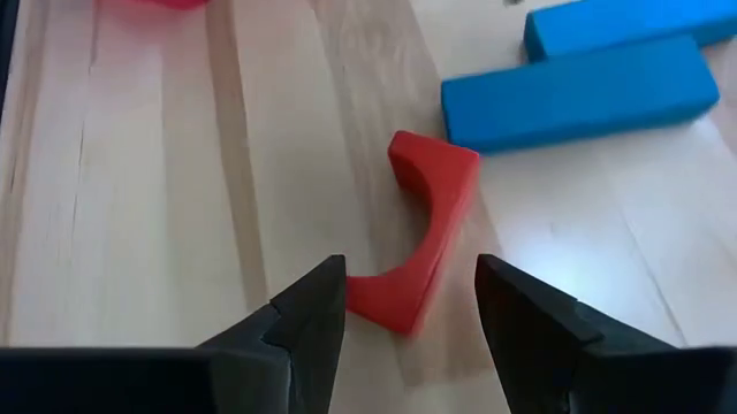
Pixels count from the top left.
(1) On a round trip from its current spot to the blue block located at (x=640, y=85) and back, does the gripper's return leg head left in the camera view?
A) no B) yes
Solution: B) yes
(2) A person facing the same way as the camera: which side of the blue block located at (x=640, y=85) is the red angled block located at (x=435, y=166) on for them, right or left?
A) right B) left
Solution: B) left
(3) If your eyes travel up the frame, which of the blue block located at (x=640, y=85) or the red angled block located at (x=435, y=166) is the final one they meet?
A) the red angled block B) the blue block
Solution: B) the blue block
